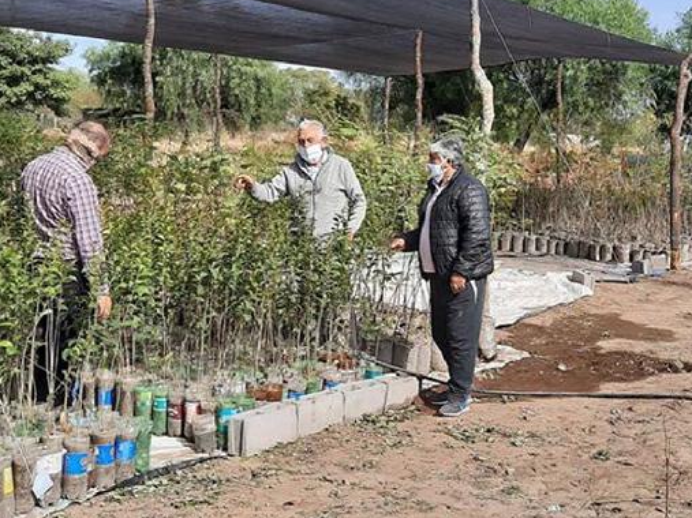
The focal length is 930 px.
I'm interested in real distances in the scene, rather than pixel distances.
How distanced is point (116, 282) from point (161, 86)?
2119 centimetres

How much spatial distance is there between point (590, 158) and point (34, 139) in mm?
7401

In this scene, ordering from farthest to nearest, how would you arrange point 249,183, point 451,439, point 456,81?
point 456,81
point 249,183
point 451,439

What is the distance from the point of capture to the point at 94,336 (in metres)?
3.87

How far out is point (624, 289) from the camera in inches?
348

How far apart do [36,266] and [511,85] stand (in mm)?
20374

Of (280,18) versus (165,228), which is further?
(280,18)

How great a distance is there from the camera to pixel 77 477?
3404 mm

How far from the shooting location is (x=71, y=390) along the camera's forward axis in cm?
408

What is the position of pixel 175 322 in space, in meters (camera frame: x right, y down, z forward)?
(-0.94, 0.35, 5.07)

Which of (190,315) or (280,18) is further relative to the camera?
(280,18)

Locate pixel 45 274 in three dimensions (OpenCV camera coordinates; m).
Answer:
(-1.15, 0.06, 3.51)

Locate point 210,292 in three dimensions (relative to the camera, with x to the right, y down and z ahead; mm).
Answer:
(-677, 168, 4620)

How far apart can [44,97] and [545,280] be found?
19.7 metres

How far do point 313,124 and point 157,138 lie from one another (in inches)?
89.7

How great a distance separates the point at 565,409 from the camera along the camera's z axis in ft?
16.4

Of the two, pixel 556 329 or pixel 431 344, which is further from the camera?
pixel 556 329

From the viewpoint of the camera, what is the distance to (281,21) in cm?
884

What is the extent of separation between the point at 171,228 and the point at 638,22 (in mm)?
26538

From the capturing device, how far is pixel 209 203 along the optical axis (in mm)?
5508

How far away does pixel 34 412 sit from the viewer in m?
3.67

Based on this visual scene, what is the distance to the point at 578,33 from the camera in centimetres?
911

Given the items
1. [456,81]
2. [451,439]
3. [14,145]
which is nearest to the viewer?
[451,439]
